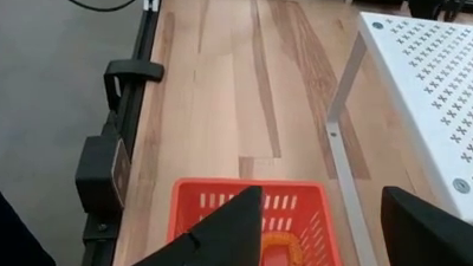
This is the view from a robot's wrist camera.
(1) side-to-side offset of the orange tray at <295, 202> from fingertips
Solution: Left by 0.4cm.
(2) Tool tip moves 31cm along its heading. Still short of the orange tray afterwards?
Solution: No.
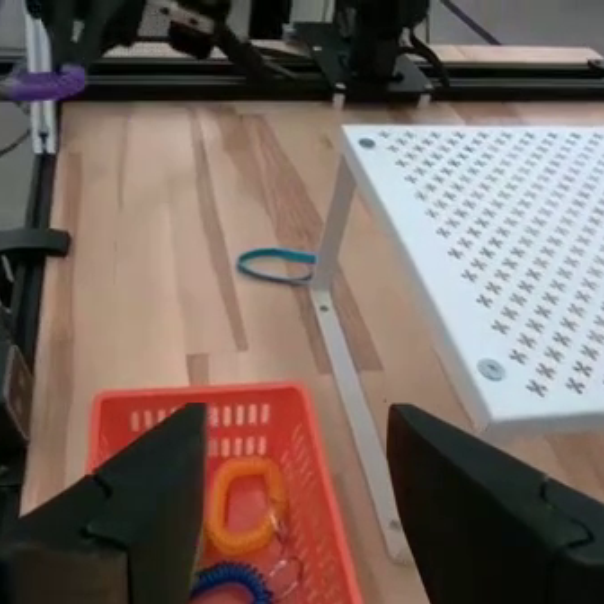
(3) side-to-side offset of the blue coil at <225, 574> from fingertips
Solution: Left by 1.9cm.
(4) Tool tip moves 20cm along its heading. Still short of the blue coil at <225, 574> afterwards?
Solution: No.
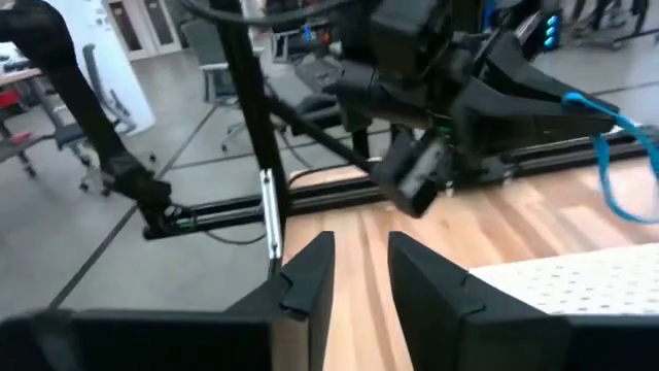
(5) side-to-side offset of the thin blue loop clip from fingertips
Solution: Right by 12.1cm.
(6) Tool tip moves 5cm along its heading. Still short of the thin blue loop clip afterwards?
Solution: Yes.
